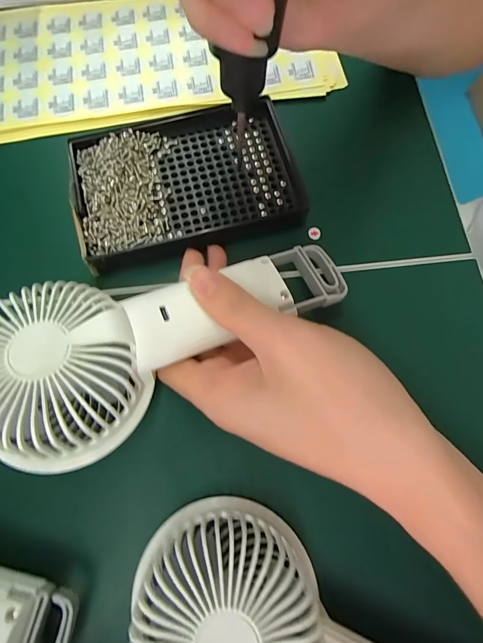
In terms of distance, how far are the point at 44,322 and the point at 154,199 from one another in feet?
0.347

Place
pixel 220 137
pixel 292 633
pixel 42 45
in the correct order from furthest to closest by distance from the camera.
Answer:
pixel 42 45
pixel 220 137
pixel 292 633

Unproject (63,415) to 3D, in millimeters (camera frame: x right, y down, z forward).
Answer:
(-74, 39, 146)

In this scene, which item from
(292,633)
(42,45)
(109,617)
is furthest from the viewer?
(42,45)

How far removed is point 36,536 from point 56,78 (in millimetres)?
305

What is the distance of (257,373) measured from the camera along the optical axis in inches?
6.14

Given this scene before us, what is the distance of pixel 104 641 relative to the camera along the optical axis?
18.4cm

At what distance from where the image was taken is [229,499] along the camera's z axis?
0.197 m

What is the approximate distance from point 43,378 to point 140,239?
101 millimetres

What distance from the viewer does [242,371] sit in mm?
160

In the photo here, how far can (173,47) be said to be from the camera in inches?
10.46

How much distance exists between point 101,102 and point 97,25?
0.078 metres

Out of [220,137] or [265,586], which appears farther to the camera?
[220,137]

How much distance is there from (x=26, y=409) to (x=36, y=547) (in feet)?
0.300

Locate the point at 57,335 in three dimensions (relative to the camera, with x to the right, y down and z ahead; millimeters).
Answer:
(-83, 6, 158)

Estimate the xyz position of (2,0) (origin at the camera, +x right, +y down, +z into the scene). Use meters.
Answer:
(-0.197, -0.264, 0.270)

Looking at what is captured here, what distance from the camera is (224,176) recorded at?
0.230 metres

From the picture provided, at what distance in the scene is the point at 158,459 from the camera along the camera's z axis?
0.695ft

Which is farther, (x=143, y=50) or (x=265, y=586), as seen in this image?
(x=143, y=50)

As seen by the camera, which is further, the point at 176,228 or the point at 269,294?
the point at 176,228

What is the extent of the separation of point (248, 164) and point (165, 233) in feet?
0.240

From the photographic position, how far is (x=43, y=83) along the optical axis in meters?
0.252

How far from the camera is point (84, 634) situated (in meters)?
0.181
